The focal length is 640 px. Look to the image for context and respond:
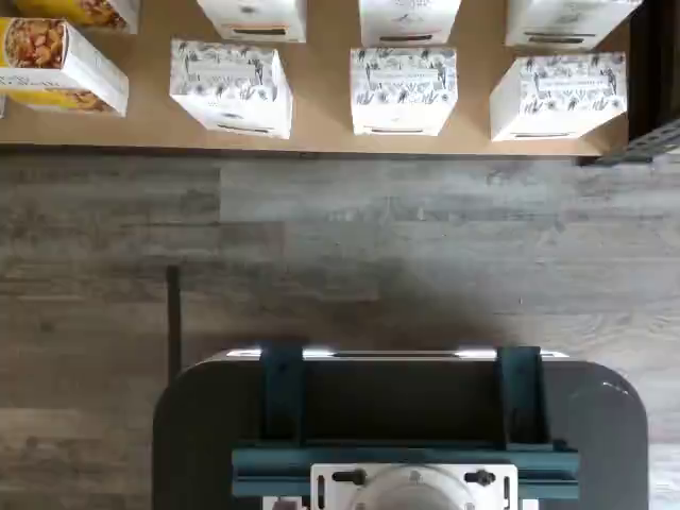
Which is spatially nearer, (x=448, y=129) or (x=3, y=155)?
(x=448, y=129)

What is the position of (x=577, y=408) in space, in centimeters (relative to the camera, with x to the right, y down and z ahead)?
(22.6, 14.0, 63.7)

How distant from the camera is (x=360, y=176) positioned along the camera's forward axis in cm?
98.2

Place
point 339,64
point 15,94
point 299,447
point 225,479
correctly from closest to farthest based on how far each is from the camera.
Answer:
1. point 299,447
2. point 225,479
3. point 15,94
4. point 339,64

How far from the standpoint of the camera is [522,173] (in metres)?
0.974

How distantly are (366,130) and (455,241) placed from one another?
225mm

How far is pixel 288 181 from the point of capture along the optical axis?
0.986 meters

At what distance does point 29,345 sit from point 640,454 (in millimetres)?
861

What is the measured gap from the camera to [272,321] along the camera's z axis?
983mm

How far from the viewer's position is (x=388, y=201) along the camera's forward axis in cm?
97.9

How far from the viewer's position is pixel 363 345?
0.978 m

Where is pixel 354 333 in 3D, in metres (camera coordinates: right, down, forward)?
(0.008, 0.102, 0.978)

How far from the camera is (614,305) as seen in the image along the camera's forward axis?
3.168ft

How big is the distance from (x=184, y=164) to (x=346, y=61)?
295 millimetres

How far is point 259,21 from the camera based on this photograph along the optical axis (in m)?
0.849

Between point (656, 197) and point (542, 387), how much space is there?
0.514 m

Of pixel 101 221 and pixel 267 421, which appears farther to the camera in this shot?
pixel 101 221

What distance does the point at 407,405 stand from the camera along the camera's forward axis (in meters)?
0.634

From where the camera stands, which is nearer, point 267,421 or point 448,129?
point 267,421

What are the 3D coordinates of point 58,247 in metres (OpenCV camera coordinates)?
(-0.448, -0.030, 0.995)

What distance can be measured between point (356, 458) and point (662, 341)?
603 millimetres

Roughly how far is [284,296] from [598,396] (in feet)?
1.629

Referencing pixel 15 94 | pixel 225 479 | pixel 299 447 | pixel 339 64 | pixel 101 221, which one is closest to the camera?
pixel 299 447
